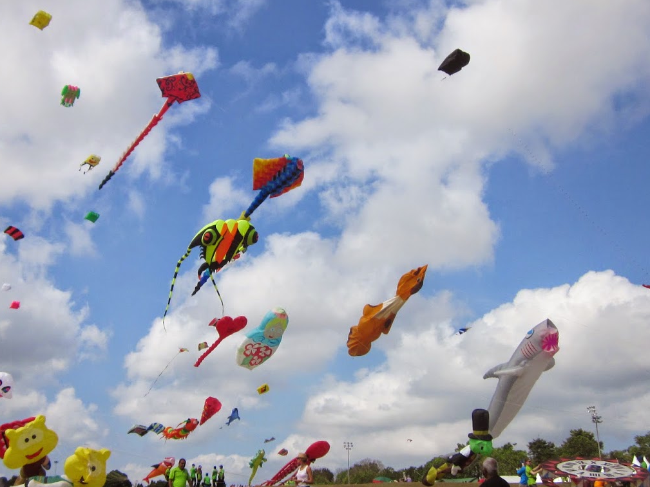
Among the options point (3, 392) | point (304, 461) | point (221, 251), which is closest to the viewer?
point (304, 461)

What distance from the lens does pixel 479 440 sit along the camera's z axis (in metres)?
21.6

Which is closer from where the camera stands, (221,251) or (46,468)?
(221,251)

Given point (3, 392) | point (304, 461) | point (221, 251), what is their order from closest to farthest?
1. point (304, 461)
2. point (221, 251)
3. point (3, 392)

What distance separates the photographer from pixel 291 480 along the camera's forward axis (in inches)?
546

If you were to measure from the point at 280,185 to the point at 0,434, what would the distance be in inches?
639

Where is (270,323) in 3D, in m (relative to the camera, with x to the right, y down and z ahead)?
(-2.03, 2.90, 23.14)

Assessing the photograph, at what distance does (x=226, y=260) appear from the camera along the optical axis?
20.3 m

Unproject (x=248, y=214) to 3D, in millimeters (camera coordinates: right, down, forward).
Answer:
(-2526, -932, 20605)

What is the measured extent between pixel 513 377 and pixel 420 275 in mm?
4537

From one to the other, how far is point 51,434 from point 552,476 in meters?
18.3

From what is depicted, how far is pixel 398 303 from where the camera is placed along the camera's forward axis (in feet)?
76.5

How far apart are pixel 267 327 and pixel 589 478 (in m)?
11.1

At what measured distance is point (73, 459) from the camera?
2466 cm

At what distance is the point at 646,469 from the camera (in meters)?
21.3

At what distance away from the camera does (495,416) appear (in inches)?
878

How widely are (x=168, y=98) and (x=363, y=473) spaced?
48.5 m

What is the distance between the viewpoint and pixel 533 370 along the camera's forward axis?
72.4 feet

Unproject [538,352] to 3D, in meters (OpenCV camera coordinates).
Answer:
(6.85, 3.54, 21.64)

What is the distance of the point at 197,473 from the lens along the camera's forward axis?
31433 millimetres

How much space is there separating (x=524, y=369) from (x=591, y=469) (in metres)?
3.48

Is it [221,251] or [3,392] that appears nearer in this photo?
[221,251]
